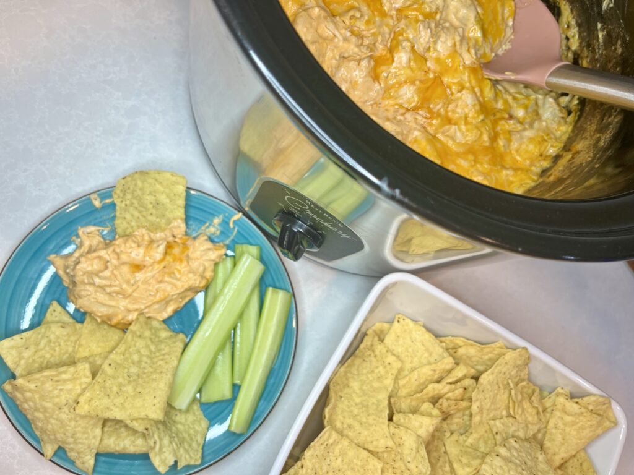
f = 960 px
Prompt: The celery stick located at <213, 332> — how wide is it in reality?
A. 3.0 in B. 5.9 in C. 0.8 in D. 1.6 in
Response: C

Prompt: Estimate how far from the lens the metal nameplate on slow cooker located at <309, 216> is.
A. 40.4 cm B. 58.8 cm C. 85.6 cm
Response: B

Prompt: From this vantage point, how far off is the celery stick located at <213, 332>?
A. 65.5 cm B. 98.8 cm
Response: A

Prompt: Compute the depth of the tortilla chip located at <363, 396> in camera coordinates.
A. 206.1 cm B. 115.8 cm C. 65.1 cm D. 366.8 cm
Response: C

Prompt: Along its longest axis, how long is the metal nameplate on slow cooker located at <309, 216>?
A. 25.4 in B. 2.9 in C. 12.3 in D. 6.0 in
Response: B

